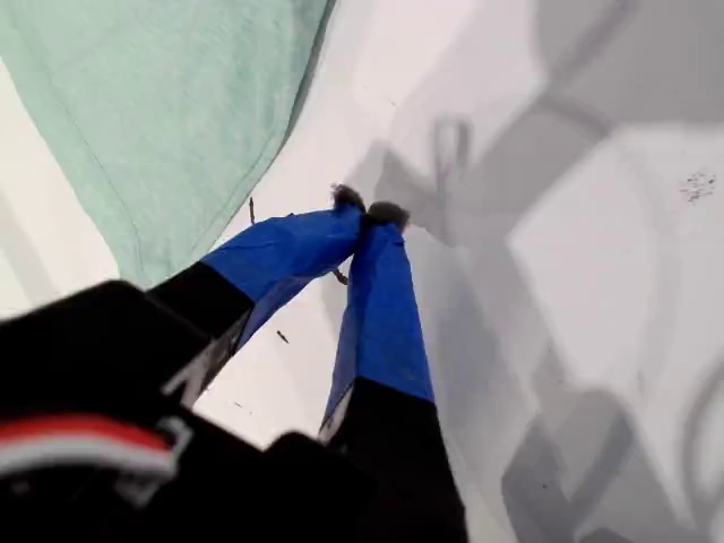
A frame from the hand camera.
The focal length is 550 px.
Seen from the camera, point [695, 226] lies at a depth of 11.7 cm.
Between point [299, 149] and point [557, 450], the one closer to the camera is point [557, 450].
In terms of distance to the camera, between point [260, 404] and point [474, 264] the larger belongs to point [260, 404].
Measured from the camera, point [414, 76] is 14.6 cm away.
